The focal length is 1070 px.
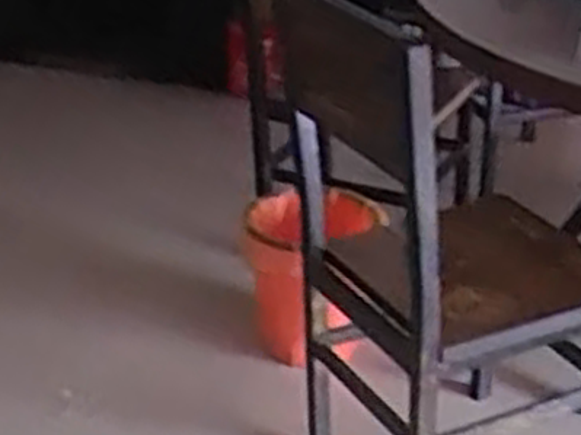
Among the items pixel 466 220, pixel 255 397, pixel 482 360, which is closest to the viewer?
pixel 482 360

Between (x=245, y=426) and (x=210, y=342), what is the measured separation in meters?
0.26

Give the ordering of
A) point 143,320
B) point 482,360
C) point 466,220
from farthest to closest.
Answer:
point 143,320
point 466,220
point 482,360

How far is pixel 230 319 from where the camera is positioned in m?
2.15

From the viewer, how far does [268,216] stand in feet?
6.59

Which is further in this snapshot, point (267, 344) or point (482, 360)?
point (267, 344)

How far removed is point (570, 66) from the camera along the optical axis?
238.7 cm

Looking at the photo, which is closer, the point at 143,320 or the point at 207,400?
the point at 207,400

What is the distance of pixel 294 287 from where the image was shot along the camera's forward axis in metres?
1.96

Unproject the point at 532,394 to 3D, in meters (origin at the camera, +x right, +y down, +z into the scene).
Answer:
(0.404, 0.299, 1.758)

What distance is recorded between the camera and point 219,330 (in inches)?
84.40

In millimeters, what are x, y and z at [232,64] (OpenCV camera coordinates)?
(-147, -401, 2916)

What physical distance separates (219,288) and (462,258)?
0.79 metres

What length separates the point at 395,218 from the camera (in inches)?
80.19

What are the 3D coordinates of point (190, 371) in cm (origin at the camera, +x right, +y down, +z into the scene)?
(-19.0, 29.7, 210.3)

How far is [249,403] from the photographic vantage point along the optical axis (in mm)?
1973

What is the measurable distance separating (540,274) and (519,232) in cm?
11.7

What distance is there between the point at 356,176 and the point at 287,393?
1.492 ft

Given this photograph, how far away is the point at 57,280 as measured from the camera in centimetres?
243.5

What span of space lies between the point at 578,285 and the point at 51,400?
94.2 centimetres

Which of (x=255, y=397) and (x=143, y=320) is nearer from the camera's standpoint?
(x=255, y=397)

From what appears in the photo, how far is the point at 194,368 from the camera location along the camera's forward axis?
6.901ft

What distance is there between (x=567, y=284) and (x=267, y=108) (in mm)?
811
